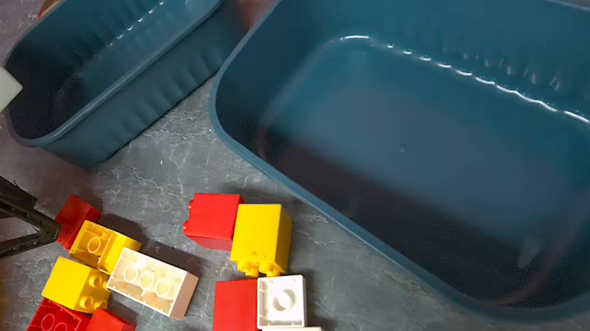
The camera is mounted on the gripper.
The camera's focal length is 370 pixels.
Operator: In the horizontal range covered by the studded yellow brick seen at x=77, y=286 and the red lego seen at x=211, y=209, is the red lego seen at x=211, y=209 at the right or left end?
Robot: Right
Operator: If the red lego seen at x=211, y=209 tows the studded yellow brick seen at x=77, y=286 behind it, which way is the pair heading in the image, right or left?
Robot: Right
Operator: Scanning the photo bottom row first and moving up, which gets encountered earlier, the studded yellow brick seen at x=77, y=286 or the red lego seen at x=211, y=209?
Robot: The studded yellow brick
